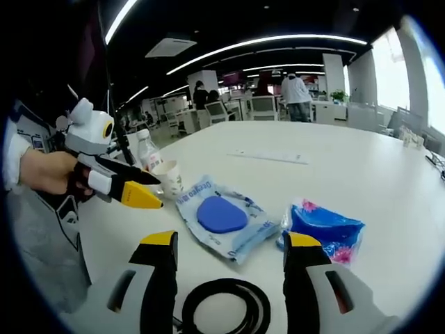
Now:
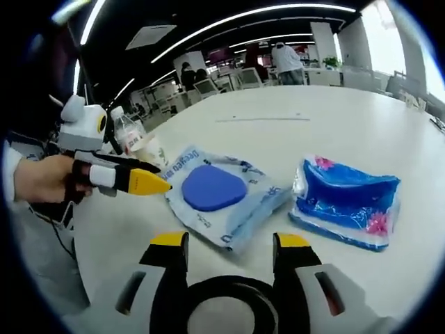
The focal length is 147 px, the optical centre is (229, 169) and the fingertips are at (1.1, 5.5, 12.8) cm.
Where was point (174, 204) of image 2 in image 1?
[191, 225]
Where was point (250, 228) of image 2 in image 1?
[248, 248]
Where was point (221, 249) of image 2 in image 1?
[227, 261]
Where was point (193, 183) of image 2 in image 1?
[206, 210]
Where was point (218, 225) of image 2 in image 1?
[226, 244]
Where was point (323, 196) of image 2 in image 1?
[304, 231]
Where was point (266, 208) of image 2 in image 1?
[261, 235]
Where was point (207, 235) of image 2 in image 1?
[217, 250]
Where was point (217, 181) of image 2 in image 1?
[225, 211]
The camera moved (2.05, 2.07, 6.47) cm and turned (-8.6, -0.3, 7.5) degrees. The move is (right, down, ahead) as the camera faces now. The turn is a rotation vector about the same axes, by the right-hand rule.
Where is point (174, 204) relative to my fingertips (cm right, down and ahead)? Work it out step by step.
In image 1: (191, 225)
Lens distortion: small
Corrected for the turn = (191, 225) rotated by (8.6, 0.3, -7.5) degrees = (199, 205)
Disparity in x = 199 - 174 = 25 px
Pixels from centre = 199 - 229 = -30 px
Depth = (focal length * move right - pixels from centre * move ahead) / disparity = (147 * 2.05 - (-30) * 6.47) / 25 = (301.35 - (-194.1)) / 25 = 495.45 / 25 = 19.8 cm
Right of the camera: about -7.9 cm
Down from the camera: about 5.2 cm
Offset = (right, down, depth) - fingertips = (-7.9, 5.2, 19.8) - (1.1, 5.5, 12.8) = (-9.0, -0.3, 7.0) cm
Is that point where the fingertips would close? no
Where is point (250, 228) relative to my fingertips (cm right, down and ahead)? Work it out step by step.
In image 1: (248, 248)
Lens distortion: too large to triangulate
Depth by eye: about 12.6 cm
Right of the camera: about 1.9 cm
Down from the camera: about 5.5 cm
Offset = (right, down, depth) - fingertips = (1.9, 5.5, 12.6) - (1.1, 5.5, 12.8) = (0.8, 0.0, -0.2) cm
Is that point where the fingertips would close? yes
